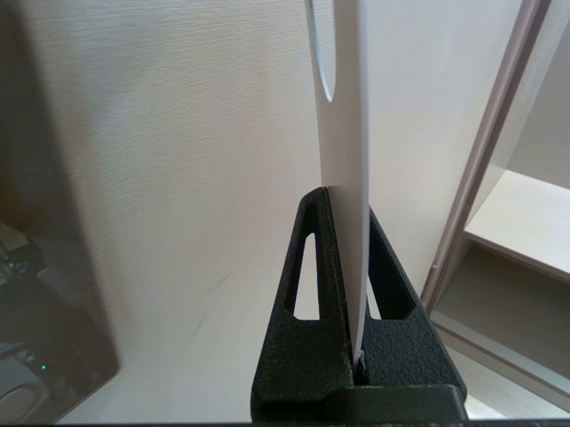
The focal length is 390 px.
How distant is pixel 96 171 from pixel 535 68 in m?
0.961

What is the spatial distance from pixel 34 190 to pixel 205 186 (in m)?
0.088

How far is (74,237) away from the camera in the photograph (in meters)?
0.156

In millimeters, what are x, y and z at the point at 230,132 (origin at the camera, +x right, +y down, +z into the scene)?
(-29, -44, 210)

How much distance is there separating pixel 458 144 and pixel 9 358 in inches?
27.30

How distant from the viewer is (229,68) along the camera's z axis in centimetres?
19.1

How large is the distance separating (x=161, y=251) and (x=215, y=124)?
0.070 metres

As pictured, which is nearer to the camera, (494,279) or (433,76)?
(433,76)

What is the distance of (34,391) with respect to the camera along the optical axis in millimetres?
163

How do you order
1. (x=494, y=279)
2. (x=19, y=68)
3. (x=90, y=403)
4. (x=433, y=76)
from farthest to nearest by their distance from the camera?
(x=494, y=279) → (x=433, y=76) → (x=90, y=403) → (x=19, y=68)

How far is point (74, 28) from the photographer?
0.425 feet

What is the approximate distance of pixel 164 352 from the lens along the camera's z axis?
0.238 meters

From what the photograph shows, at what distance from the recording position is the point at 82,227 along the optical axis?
0.158 meters

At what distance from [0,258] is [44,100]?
0.054 m

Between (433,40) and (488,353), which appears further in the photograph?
(488,353)

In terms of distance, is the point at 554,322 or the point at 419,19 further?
the point at 554,322

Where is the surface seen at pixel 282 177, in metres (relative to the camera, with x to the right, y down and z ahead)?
(-0.002, -0.025, 0.267)

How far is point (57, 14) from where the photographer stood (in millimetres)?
124

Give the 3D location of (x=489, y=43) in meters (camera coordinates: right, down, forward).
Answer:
(0.311, -0.260, 0.584)

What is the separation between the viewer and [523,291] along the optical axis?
1.153m

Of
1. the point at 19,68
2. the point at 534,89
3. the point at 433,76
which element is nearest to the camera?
the point at 19,68

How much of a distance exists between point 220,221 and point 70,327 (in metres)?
0.094

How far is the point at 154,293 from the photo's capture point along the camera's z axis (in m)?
0.211
